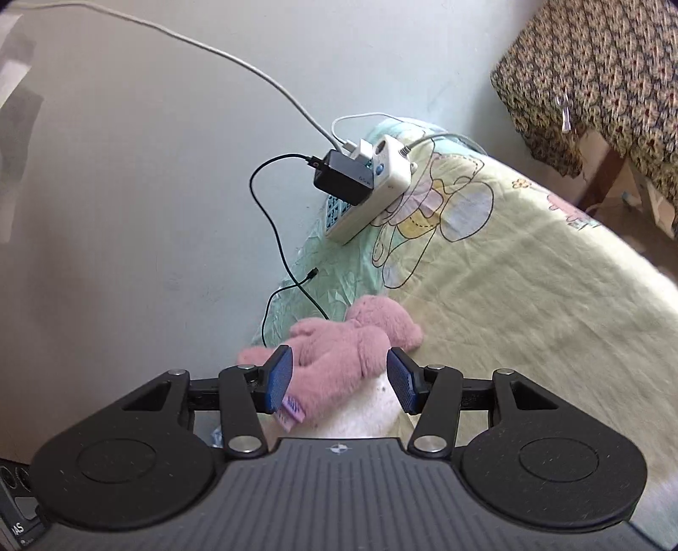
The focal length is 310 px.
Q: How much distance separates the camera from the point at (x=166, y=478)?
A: About 4.1 cm
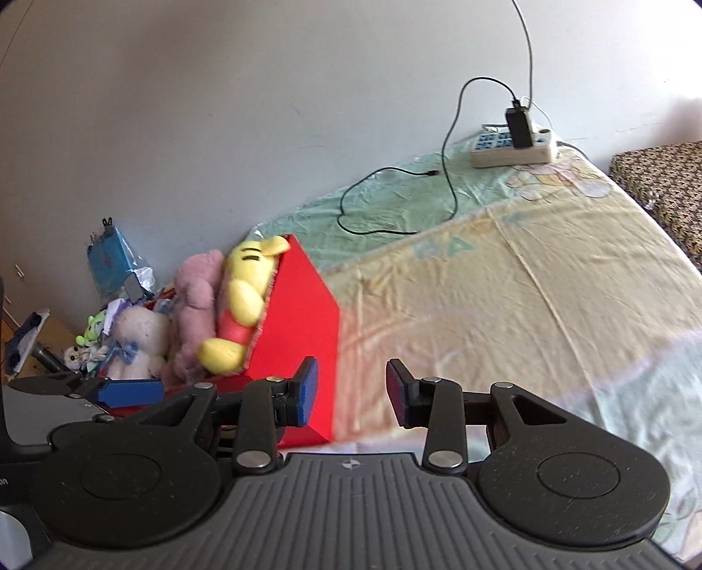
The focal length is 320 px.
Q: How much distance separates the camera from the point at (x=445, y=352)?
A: About 30.8 cm
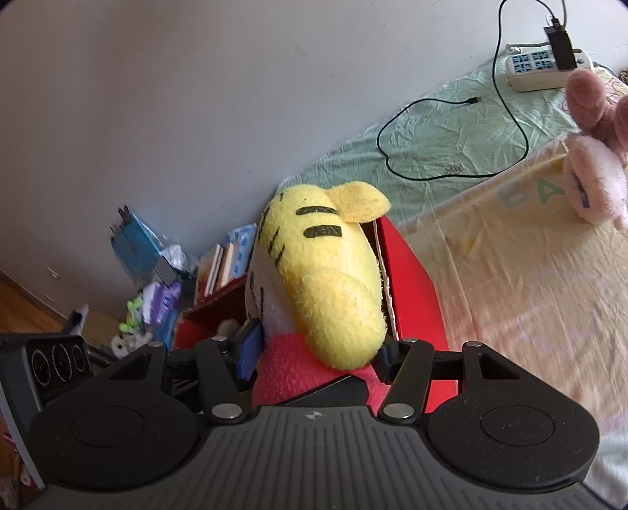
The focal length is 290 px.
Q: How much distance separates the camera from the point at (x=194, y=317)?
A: About 35.5 cm
